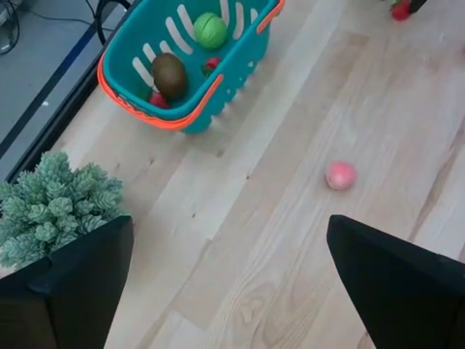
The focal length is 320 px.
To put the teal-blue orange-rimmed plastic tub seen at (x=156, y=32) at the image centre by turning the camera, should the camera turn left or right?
left
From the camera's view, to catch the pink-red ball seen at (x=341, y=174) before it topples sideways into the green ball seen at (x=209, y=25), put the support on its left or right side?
left
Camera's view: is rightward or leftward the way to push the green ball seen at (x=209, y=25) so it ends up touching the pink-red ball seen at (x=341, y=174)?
rightward
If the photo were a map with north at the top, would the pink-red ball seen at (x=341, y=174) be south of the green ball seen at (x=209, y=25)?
yes
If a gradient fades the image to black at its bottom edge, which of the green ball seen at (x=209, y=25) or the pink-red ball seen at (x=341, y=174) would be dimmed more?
the pink-red ball
